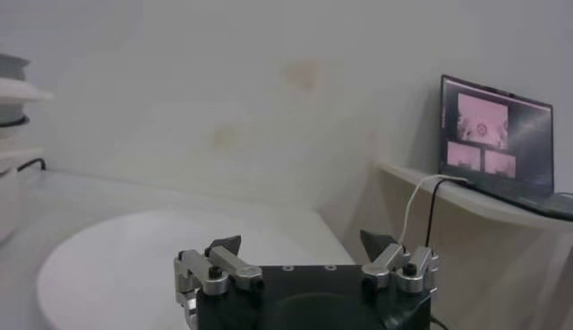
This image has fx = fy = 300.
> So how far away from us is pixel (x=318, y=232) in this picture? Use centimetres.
62 cm
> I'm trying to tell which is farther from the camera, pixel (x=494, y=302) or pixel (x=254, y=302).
pixel (x=494, y=302)
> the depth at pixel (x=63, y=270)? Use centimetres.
30 cm
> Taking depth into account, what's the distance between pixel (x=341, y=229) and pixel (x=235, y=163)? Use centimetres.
33 cm
